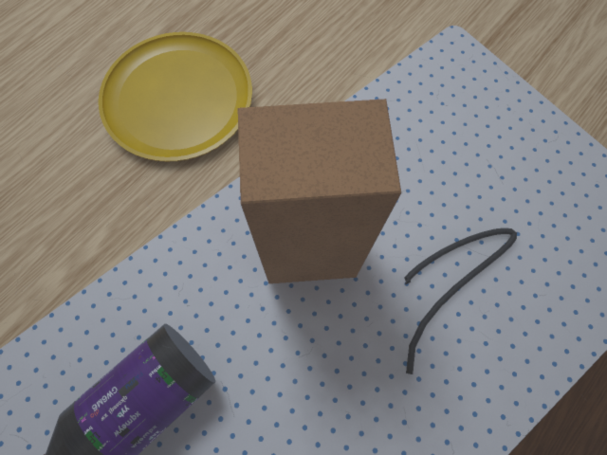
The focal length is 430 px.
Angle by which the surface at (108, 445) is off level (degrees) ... 30 deg
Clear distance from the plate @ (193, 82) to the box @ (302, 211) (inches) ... 3.4 in
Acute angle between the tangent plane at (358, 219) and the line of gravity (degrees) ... 0 deg
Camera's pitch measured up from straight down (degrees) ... 19 deg
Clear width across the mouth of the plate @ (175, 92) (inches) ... 5.4 in
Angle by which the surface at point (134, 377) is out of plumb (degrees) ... 76 deg
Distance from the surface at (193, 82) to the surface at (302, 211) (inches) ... 10.9 in
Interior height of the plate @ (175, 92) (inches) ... 0.3 in
